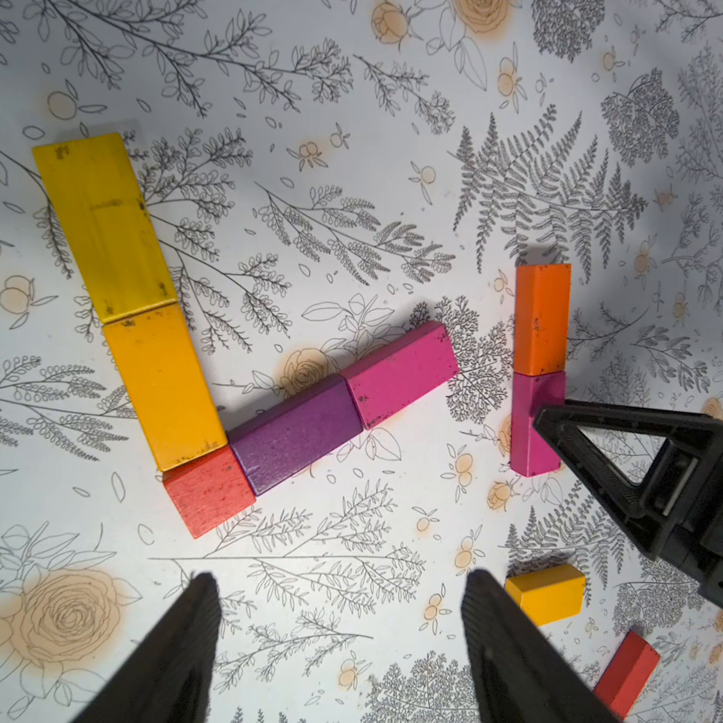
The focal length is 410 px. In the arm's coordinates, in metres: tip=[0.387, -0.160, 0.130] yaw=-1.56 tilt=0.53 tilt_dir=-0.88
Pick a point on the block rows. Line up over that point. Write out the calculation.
Block rows: at (290, 438)
Spot straight below the gripper: (247, 451)
Gap right in the image: about 0.020 m
Gap up in the image: about 0.003 m
Image right, in the arm's axes = (cos(yaw), sin(yaw)) = (cos(-1.56), sin(-1.56)) = (0.011, -1.000)
Image up, in the arm's axes = (-sin(yaw), cos(yaw)) = (1.000, 0.011)
Move = gap right * image right + gap up * image up = 0.020 * (0.011, -1.000) + 0.003 * (1.000, 0.011) = (0.003, -0.020) m
New position = tip + move = (0.387, -0.160) + (0.003, -0.020) = (0.390, -0.180) m
Length of the move = sqrt(0.003^2 + (-0.020)^2) = 0.02022 m
Already lined up (within 0.02 m)? 0.02022 >= 0.02, so no
